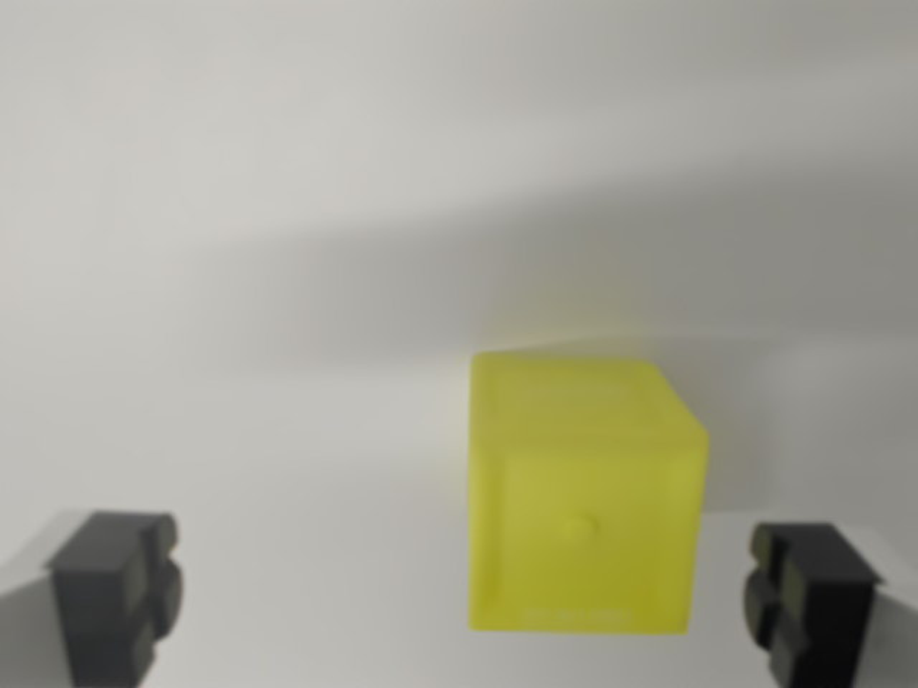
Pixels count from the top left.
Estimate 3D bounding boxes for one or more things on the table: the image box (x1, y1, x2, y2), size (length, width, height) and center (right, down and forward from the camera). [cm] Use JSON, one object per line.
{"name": "yellow cube", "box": [469, 353, 707, 634], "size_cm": [5.2, 5.1, 5.4], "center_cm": [2.9, 3.5, 18.9]}

